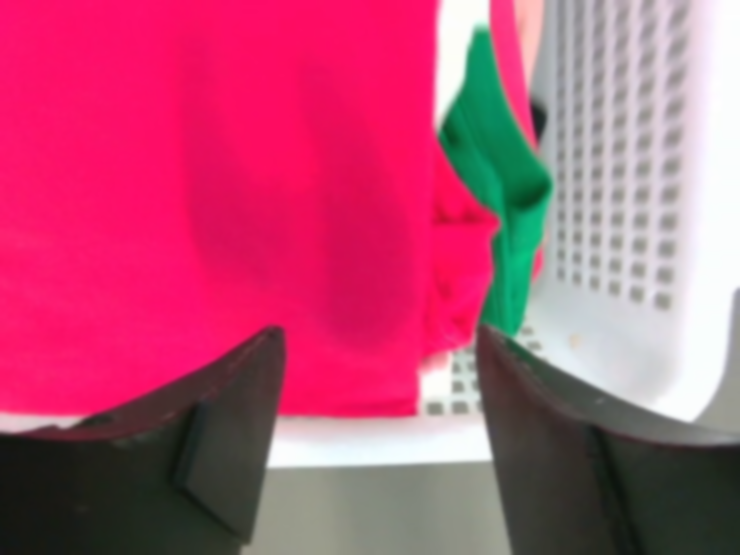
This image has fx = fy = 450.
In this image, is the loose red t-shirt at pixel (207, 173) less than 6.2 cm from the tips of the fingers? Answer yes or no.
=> no
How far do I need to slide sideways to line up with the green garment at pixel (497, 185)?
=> right 4.6 cm
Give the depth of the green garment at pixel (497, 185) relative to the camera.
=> about 17.6 cm
